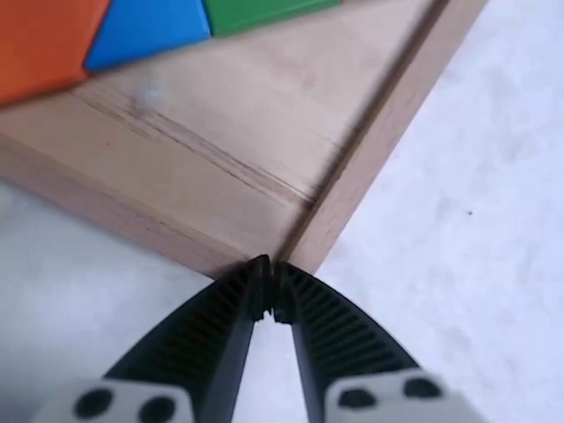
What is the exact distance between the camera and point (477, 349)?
160 millimetres

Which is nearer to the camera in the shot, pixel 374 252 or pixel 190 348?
pixel 190 348

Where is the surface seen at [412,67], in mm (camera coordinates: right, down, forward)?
(40, -47, 129)

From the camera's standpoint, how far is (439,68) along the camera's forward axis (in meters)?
0.13

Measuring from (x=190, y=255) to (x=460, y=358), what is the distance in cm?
11.4

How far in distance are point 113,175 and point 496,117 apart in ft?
0.43

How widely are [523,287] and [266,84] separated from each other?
12.2cm

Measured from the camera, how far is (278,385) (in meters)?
0.15

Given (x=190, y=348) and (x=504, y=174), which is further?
(x=504, y=174)

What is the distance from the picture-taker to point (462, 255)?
148 mm

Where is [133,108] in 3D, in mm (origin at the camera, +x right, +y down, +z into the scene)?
(-50, -33, 126)

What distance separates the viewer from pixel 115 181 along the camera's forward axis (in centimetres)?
12.9

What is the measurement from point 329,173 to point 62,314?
0.333 ft

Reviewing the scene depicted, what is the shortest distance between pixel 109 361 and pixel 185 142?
8.1 centimetres

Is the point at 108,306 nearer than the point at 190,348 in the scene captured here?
No

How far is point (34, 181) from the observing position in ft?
0.40

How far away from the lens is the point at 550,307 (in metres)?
0.16

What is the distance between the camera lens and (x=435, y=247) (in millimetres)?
147

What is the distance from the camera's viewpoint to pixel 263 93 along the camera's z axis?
0.428ft

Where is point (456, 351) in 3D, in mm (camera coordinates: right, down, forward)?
(66, 55, 159)
